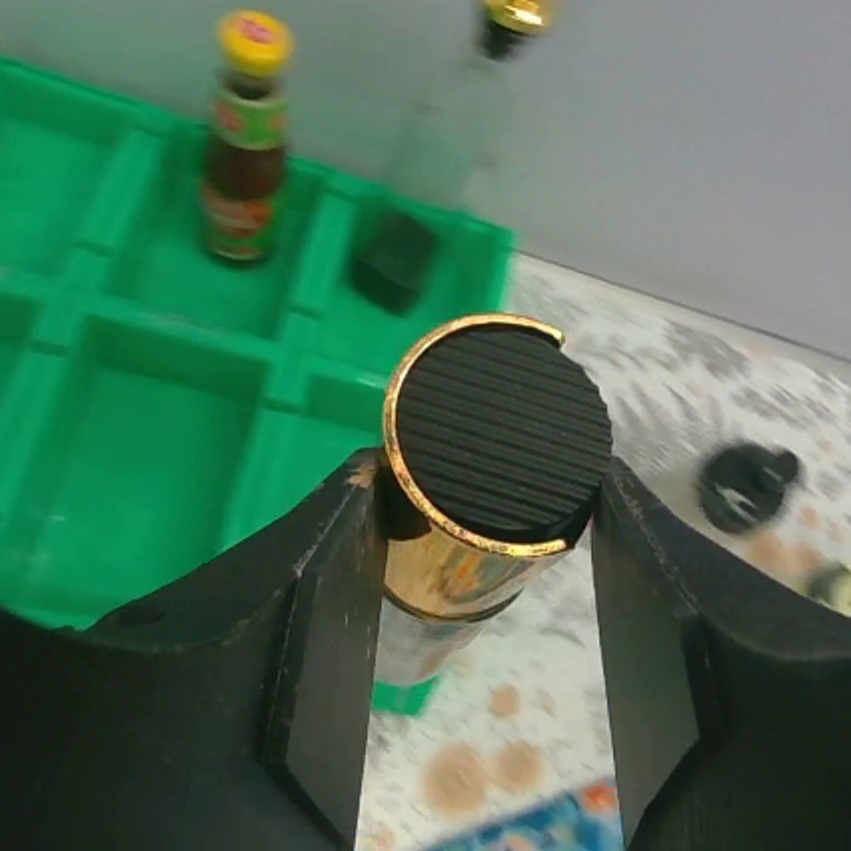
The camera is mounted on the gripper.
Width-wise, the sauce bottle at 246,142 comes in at 39 mm.
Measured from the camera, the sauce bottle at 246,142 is 430 mm away.
